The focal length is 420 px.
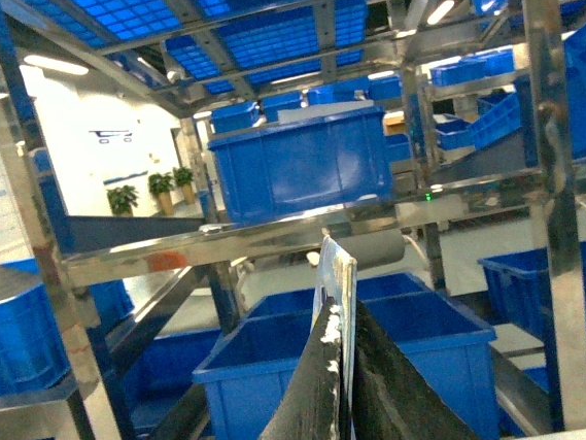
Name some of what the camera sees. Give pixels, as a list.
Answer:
- gift bag (335, 272)

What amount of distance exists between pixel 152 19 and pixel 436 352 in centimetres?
75.6

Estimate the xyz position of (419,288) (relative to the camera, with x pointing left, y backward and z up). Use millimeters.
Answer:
(-320, -1040, -171)

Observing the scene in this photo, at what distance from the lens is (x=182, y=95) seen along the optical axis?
1.162m

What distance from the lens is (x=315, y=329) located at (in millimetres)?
83

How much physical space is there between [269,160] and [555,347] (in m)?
0.556

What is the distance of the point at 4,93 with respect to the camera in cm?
52.6

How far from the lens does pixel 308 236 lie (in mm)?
530

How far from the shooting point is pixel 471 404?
62.1 centimetres

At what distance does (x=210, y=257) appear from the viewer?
0.548 m

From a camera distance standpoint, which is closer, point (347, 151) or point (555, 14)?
point (555, 14)

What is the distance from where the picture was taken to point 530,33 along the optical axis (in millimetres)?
454

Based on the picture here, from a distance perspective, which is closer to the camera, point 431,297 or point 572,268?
point 572,268

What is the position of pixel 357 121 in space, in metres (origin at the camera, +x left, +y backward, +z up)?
(-0.124, -0.783, 0.187)

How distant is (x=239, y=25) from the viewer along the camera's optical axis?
2.759ft

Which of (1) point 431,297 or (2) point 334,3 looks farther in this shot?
(1) point 431,297

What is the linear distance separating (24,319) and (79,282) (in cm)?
18.3

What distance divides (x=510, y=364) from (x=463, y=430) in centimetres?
80.3
